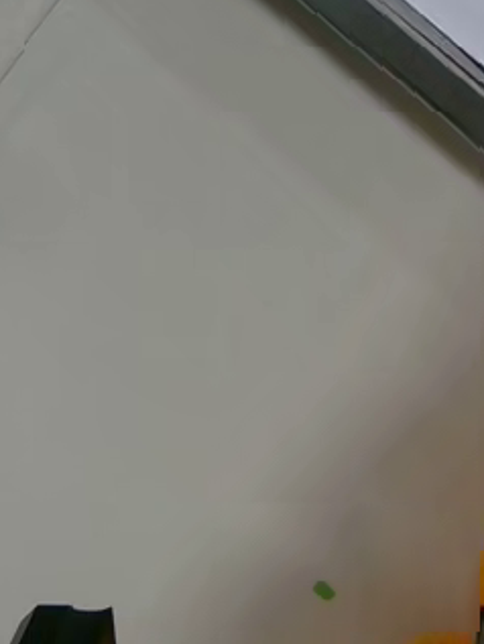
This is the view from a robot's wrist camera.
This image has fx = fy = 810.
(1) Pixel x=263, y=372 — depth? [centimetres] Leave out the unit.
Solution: 27.3
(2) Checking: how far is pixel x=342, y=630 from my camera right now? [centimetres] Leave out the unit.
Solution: 29.4
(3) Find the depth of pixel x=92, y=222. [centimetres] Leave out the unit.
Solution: 26.6
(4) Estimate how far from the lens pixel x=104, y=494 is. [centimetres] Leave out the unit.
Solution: 28.8
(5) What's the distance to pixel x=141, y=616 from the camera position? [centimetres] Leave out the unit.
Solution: 29.7
